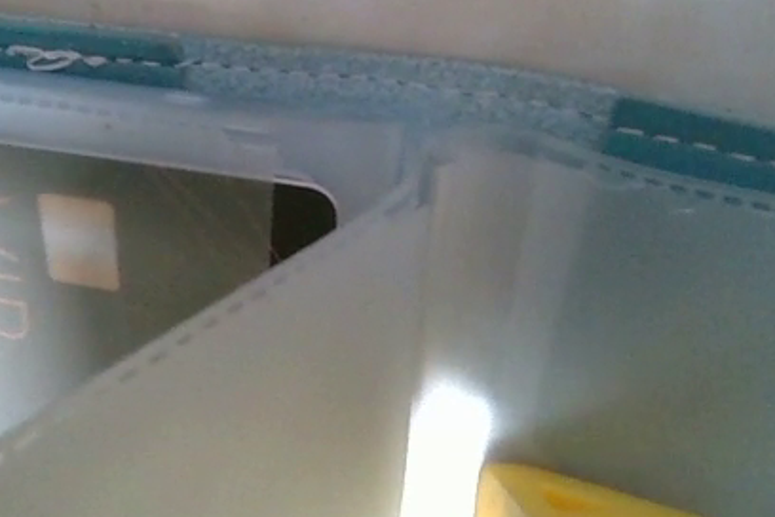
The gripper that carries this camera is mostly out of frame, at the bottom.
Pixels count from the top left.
Quick one: gripper-relative move to the dark credit card at 37,265, all three components? In cm, please. Roughly is fine. Reply in plain English. Relative to the jaws and in their own frame, the dark credit card at 37,265 is 3 centimeters left, 3 centimeters up and 1 centimeter forward.
